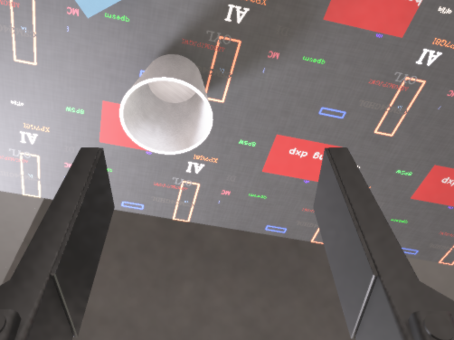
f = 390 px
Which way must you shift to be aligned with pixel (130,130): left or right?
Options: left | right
left
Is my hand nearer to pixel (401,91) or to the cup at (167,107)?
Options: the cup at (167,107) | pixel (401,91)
the cup at (167,107)
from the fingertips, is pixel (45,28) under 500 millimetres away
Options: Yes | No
Yes
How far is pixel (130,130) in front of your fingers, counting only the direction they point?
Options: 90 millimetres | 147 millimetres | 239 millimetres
239 millimetres
